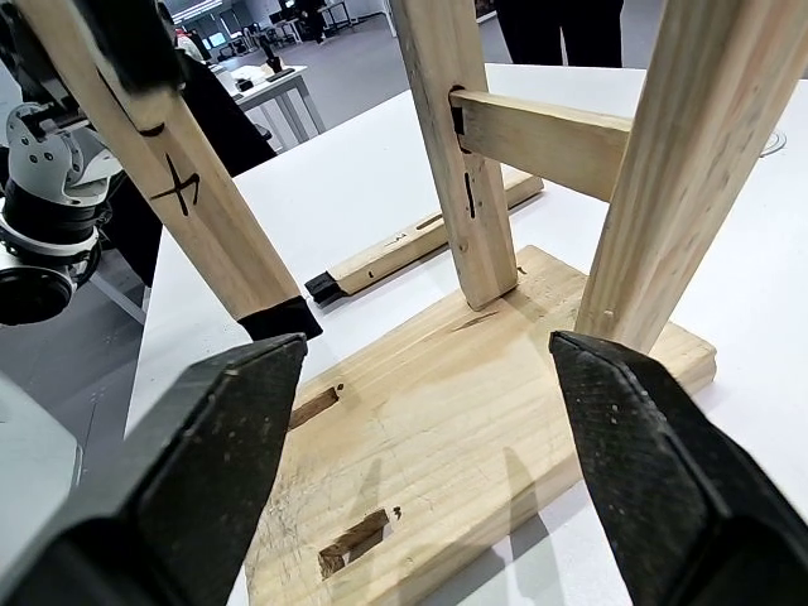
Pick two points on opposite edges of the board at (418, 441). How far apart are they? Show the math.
Physical size ≈ 13.7 cm
Edges: (362, 350), (485, 549)
Size in pixels = √((485 - 362)² + (549 - 350)²) = 234 px
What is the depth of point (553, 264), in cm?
25.8
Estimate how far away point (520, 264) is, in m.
0.269
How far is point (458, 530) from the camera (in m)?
0.162
